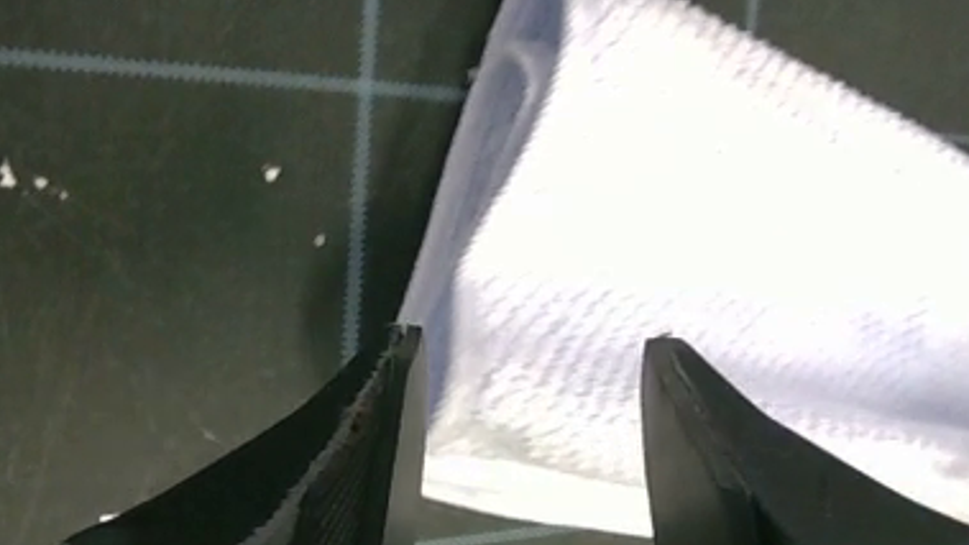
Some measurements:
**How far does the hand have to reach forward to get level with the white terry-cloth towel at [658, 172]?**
8 centimeters.

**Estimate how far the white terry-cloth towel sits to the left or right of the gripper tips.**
3 centimeters right.

